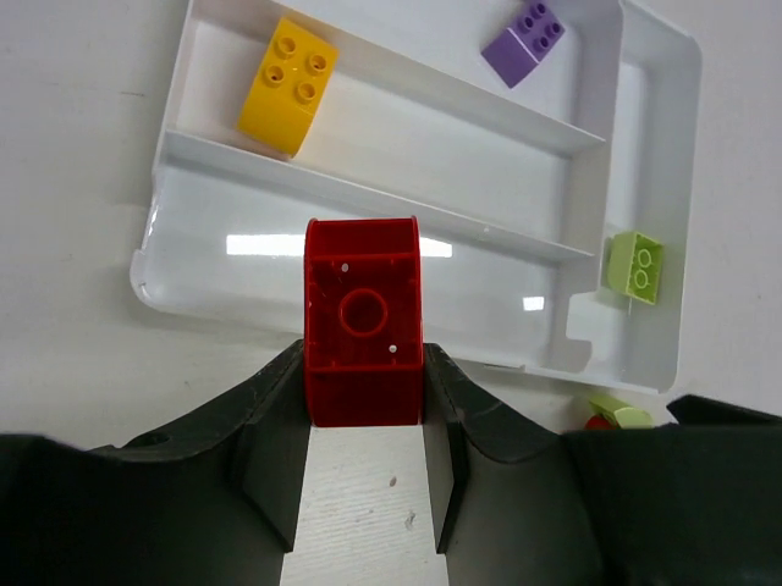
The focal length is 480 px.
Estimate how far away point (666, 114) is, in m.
0.37
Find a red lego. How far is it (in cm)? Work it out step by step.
Pixel: (362, 263)
Opposite edges: (363, 220), (363, 425)
Size in the image = 425 - 220 = 205 px
Actual size ≈ 5.9 cm
Depth = focal length * actual size / size in the image = 480 * 5.9 / 205 = 13.8 cm
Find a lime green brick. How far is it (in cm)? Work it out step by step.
Pixel: (637, 255)
Opposite edges: (630, 296), (639, 233)
Size in the image = sqrt((639 - 630)^2 + (296 - 233)^2) = 64 px
Actual size ≈ 4.7 cm
Depth = focal length * actual size / size in the image = 480 * 4.7 / 64 = 35.2 cm
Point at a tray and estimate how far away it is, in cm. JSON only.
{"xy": [519, 180], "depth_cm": 32.9}
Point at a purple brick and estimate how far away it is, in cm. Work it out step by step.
Pixel: (522, 45)
Opposite edges: (508, 27), (542, 59)
Size in the image = sqrt((542 - 508)^2 + (59 - 27)^2) = 47 px
Actual size ≈ 3.1 cm
Depth = focal length * actual size / size in the image = 480 * 3.1 / 47 = 31.7 cm
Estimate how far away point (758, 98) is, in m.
0.46
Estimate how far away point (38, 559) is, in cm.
3.6
